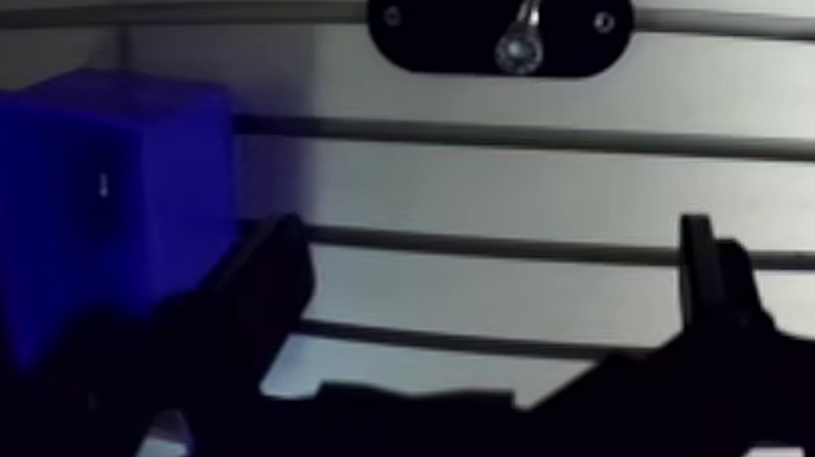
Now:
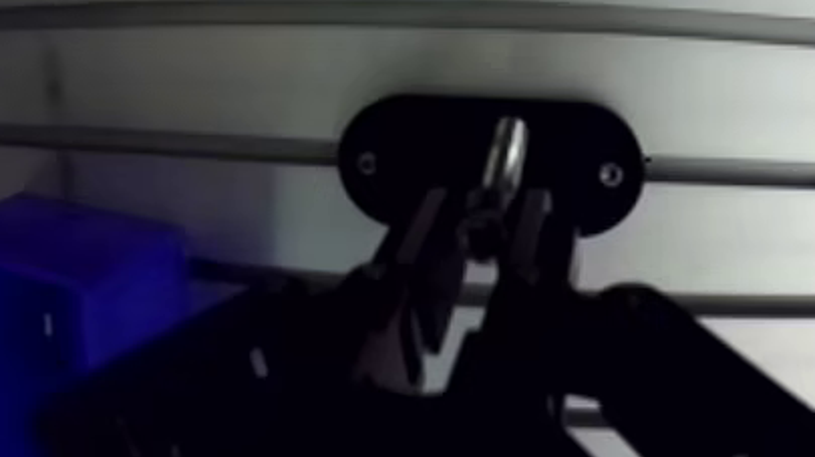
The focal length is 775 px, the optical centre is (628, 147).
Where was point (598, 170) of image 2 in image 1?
[593, 17]
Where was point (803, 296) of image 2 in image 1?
[785, 143]
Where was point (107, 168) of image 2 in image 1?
[162, 39]
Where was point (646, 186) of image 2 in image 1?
[636, 34]
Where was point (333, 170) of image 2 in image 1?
[363, 26]
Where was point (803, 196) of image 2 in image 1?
[782, 47]
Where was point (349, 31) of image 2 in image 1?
out of view
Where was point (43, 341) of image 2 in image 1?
[97, 203]
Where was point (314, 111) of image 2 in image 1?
out of view
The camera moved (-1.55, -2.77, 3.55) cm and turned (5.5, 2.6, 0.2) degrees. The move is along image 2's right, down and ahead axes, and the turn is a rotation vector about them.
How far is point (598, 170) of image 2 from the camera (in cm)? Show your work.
Match in image 1: (593, 17)
Lens distortion: small
Corrected for the turn = (593, 17) rotated by (-5.5, -2.6, -0.2) degrees = (558, 92)
Shift in y = 92 - 170 = -78 px
Pixels from centre = 92 - 147 = -55 px
Depth = (focal length × move down - pixels from centre × move ahead) / shift = (775 × (-2.77) - (-55) × 3.55) / (-78) = (-2146.75 - (-195.25)) / (-78) = -1951.5 / (-78) = 25.0 cm
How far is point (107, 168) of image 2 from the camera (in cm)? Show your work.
Match in image 1: (162, 39)
Lens distortion: too large to triangulate
Depth by eye ≈ 25.9 cm
